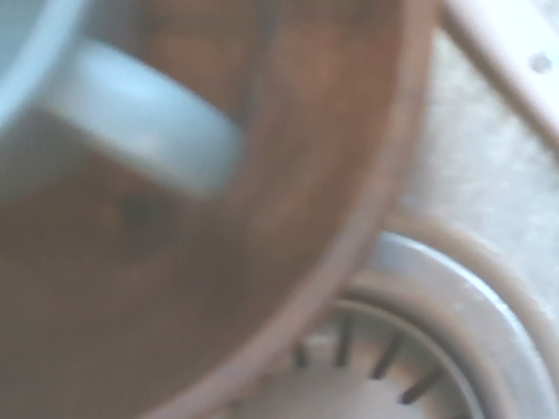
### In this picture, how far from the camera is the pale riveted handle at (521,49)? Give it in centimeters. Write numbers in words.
twenty-seven centimetres

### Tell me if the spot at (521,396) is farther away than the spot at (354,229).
yes

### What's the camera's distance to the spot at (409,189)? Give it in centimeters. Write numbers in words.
twenty-eight centimetres

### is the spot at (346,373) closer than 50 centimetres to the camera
yes

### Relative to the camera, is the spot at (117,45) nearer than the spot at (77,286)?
yes

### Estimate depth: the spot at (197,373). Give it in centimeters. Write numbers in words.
twenty-three centimetres

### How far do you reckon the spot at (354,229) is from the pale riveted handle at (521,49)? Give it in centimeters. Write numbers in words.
seven centimetres

